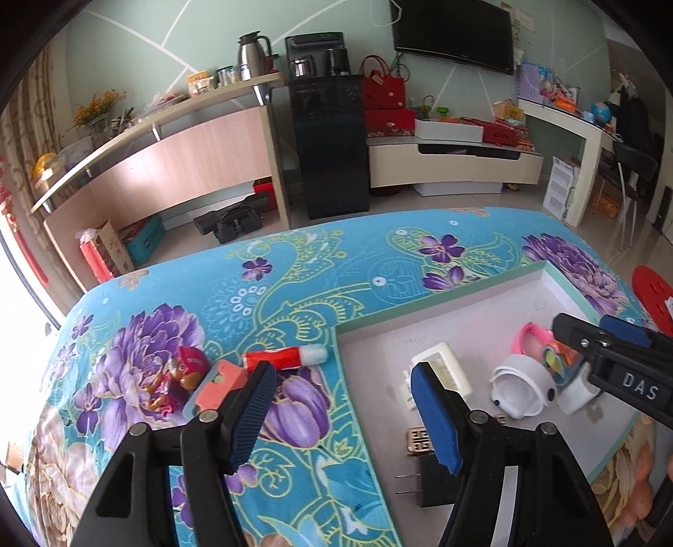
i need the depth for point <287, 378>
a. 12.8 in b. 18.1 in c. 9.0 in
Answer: c
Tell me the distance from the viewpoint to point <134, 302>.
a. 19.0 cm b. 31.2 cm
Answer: b
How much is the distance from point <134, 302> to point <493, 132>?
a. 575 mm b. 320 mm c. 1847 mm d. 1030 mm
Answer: c
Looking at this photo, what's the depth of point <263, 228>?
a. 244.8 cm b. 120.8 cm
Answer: b
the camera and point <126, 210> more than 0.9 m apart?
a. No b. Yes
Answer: b
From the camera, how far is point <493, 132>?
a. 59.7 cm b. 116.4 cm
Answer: b
